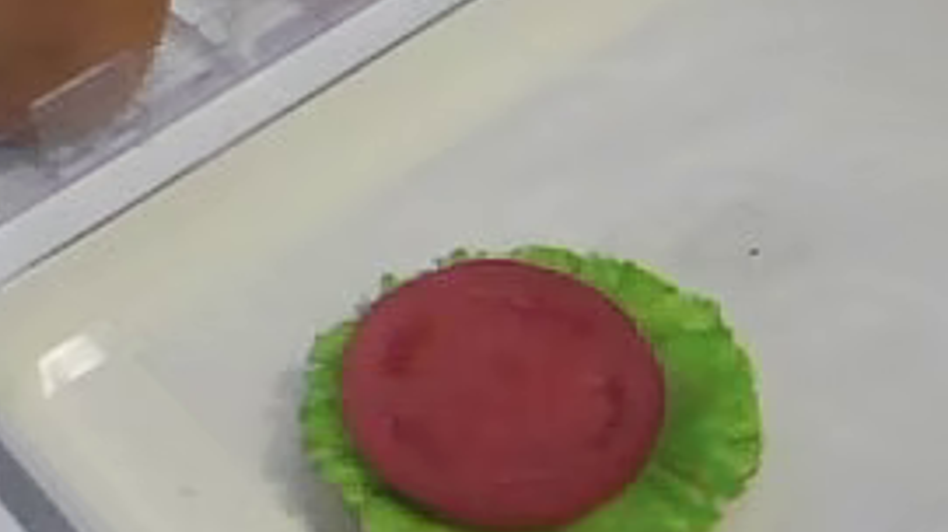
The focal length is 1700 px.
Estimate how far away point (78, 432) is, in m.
0.485
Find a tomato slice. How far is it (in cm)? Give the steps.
Position in the image: (501, 383)
Opposite edges: (360, 323), (641, 464)
Size in the image = √((641 − 360)² + (464 − 323)²) = 314 px
Physical size ≈ 8.2 cm
Depth = focal length × physical size ÷ size in the image = 1700 × 8.2 ÷ 314 = 44.4 cm
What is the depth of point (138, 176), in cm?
55.3
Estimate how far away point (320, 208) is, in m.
0.526
